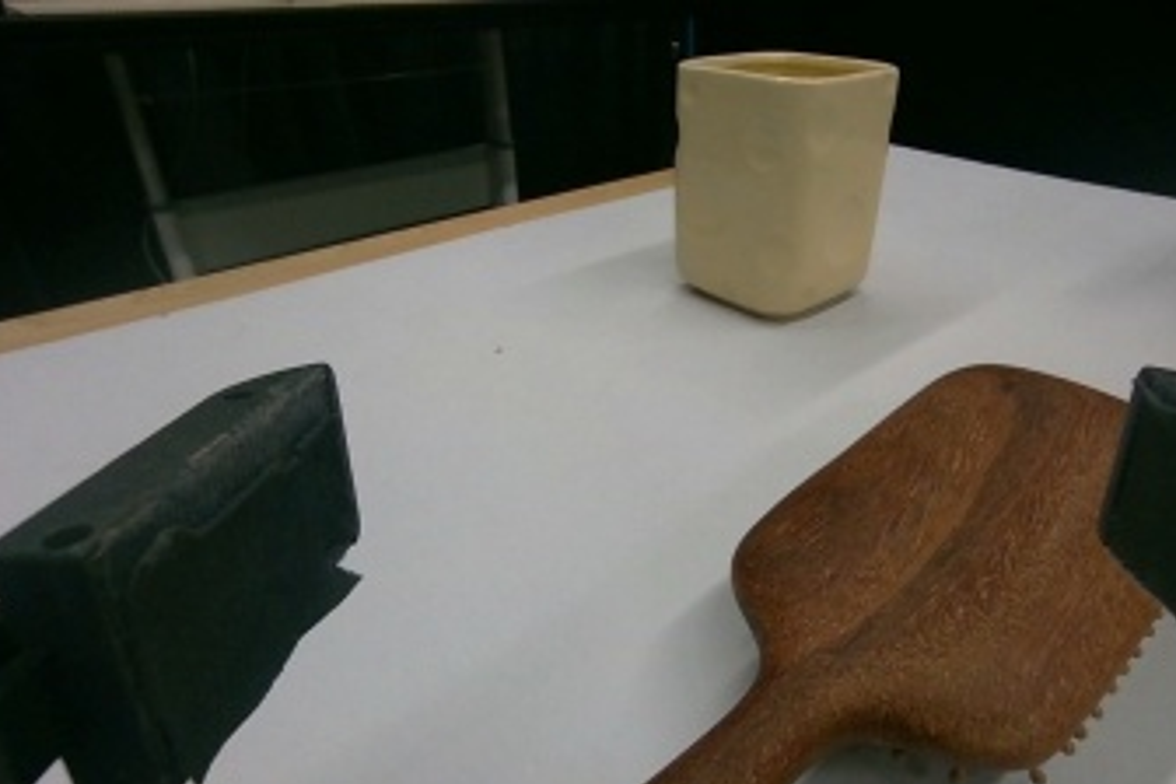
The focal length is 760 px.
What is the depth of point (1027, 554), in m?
0.17
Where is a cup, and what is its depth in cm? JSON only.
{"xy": [782, 113], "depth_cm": 31.8}
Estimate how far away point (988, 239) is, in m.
0.48
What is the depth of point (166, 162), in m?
1.39
